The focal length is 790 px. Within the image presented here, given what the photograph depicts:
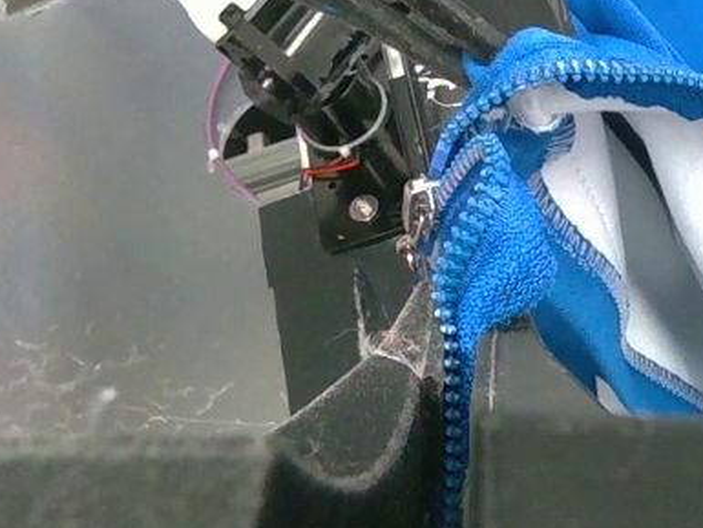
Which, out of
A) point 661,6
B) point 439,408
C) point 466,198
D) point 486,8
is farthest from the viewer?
point 661,6

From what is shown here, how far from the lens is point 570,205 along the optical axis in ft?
0.483

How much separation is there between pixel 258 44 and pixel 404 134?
0.146m

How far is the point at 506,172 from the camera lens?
0.112m

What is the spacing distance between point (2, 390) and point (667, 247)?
1.808 ft

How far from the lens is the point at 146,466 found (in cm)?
3.6

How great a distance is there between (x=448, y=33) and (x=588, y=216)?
45 millimetres

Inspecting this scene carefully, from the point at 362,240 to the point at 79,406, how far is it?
0.220 m

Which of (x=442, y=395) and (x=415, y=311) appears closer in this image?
(x=442, y=395)

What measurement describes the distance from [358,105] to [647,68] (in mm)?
402

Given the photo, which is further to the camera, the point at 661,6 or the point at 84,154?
the point at 84,154

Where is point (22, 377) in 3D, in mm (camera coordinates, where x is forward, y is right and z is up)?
(609, -221, -76)

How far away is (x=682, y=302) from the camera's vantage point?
0.163 meters

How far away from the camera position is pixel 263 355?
1.768 feet

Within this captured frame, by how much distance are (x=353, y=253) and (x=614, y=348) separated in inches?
15.18

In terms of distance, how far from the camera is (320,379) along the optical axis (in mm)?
513

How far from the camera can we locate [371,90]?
0.536 m

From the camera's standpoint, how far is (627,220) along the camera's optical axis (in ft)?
0.525

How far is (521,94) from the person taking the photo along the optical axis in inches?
5.19

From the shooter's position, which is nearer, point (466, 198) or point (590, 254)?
point (466, 198)

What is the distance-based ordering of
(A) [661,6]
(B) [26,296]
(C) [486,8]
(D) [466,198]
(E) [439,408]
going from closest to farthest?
(E) [439,408] < (D) [466,198] < (C) [486,8] < (A) [661,6] < (B) [26,296]

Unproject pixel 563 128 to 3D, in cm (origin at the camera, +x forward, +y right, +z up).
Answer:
(14.3, 3.9, 2.5)

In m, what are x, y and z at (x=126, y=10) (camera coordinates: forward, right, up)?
(0.728, -0.192, 0.223)
